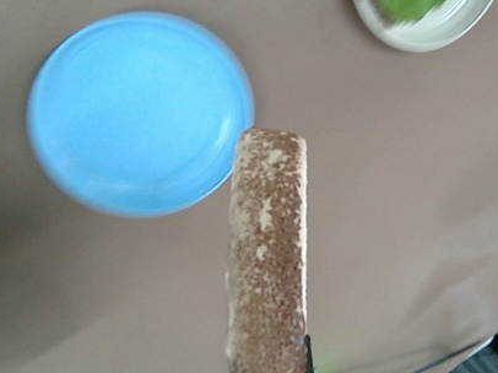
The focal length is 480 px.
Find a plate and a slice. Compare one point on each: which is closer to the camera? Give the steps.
Plate: pixel (140, 106), depth ≈ 45.8 cm
Slice: pixel (265, 277), depth ≈ 12.0 cm
Depths: 12.0 < 45.8
Closer: slice
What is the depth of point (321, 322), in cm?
69.7
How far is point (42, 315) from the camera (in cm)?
51.8
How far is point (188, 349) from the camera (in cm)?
62.0
